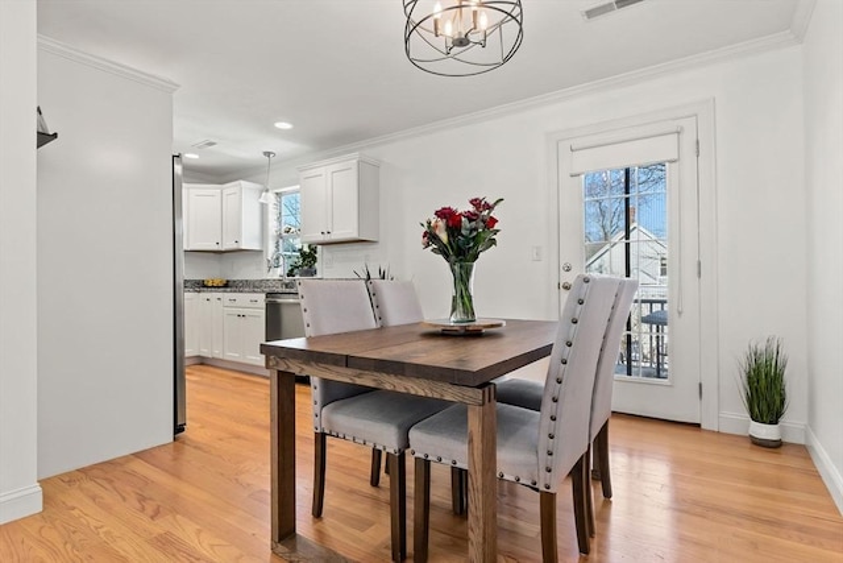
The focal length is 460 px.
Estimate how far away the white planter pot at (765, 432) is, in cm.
261.7
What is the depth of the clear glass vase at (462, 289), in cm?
197.4
